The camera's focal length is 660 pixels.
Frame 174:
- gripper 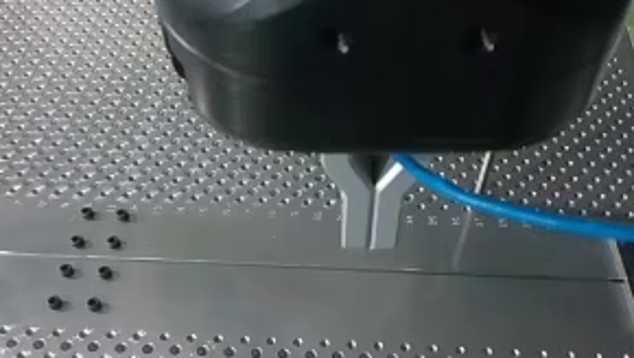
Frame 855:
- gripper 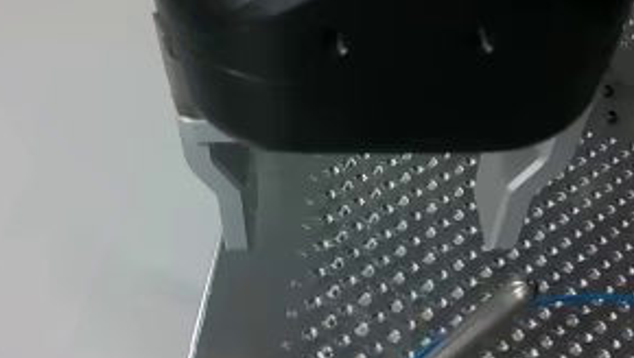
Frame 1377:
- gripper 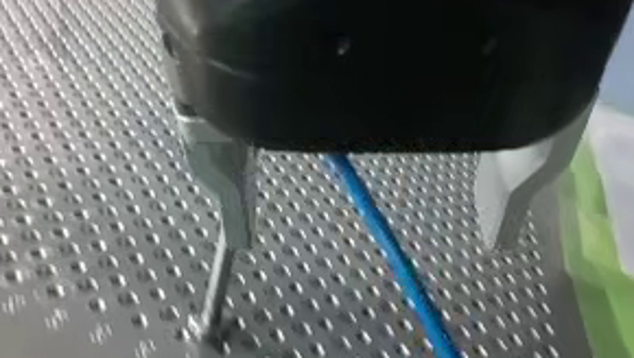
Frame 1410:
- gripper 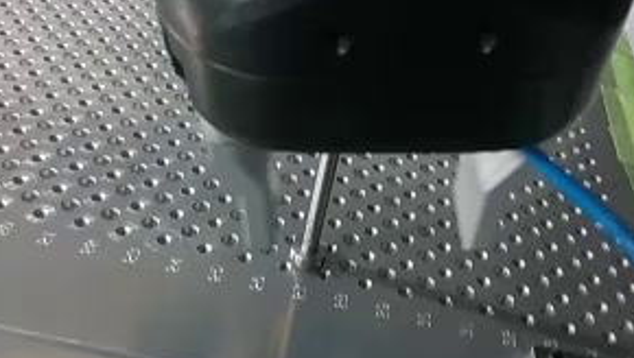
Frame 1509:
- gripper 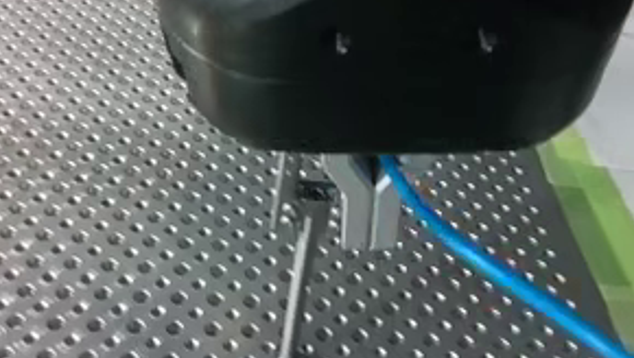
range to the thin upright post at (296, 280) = 294mm.
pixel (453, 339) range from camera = 365mm.
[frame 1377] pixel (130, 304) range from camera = 305mm.
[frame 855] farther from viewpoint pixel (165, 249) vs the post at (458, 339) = Pixel (165, 249).
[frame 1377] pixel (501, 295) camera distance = 388mm.
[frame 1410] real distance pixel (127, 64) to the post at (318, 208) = 209mm.
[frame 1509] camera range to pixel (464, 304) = 385mm.
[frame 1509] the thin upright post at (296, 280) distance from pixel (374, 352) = 89mm.
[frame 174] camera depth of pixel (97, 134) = 640mm.
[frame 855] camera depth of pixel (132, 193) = 408mm.
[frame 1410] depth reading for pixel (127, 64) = 445mm.
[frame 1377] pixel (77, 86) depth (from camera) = 486mm.
